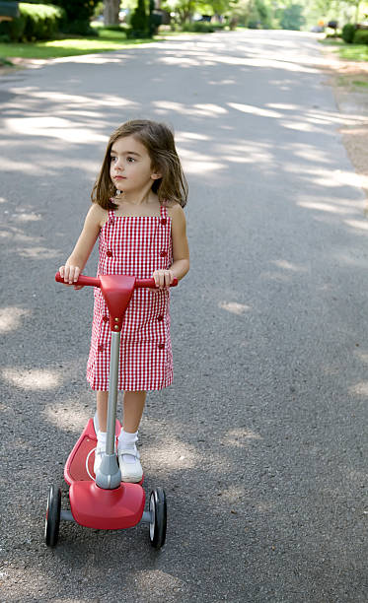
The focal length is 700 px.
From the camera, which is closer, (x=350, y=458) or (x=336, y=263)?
(x=350, y=458)

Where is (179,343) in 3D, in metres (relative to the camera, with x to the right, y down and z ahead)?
(-0.03, 0.24, 4.05)

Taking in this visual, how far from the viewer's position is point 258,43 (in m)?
36.6

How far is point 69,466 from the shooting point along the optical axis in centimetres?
269

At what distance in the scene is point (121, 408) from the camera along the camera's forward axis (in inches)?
131

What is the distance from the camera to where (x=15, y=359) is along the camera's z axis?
12.0ft

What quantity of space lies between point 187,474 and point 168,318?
69cm

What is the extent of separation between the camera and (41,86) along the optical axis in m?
13.3

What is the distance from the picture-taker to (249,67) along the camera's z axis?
2123 centimetres

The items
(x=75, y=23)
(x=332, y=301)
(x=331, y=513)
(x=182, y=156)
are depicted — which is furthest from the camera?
(x=75, y=23)

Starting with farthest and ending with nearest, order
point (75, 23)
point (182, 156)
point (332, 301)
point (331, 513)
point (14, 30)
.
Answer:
point (75, 23)
point (14, 30)
point (182, 156)
point (332, 301)
point (331, 513)

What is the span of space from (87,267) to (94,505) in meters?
2.85

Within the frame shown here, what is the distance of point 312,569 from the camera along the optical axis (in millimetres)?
2451

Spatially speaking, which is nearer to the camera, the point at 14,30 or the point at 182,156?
the point at 182,156

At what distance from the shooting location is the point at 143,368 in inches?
102

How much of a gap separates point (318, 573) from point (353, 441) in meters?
0.95

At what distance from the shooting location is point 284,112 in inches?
504

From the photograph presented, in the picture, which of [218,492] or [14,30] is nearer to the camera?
[218,492]

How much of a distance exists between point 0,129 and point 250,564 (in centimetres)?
786

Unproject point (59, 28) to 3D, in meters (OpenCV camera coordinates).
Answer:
(-5.73, -12.61, 32.34)

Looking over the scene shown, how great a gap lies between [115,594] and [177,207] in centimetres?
132

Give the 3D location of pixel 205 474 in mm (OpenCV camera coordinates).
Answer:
(90, 719, 2914)

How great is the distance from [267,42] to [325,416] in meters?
38.4
